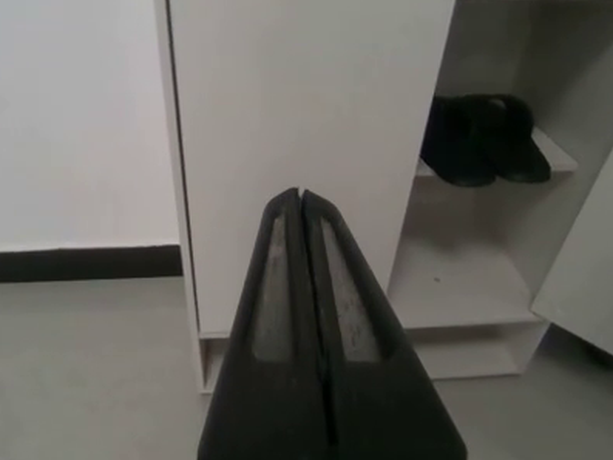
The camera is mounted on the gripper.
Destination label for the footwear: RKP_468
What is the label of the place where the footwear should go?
RKP_468
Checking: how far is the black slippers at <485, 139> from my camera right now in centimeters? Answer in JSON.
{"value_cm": 65.1}
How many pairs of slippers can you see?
There is one pair of slippers.
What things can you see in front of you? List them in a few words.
White cabinet, black slippers, grey floor, white wall
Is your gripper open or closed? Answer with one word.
Closed
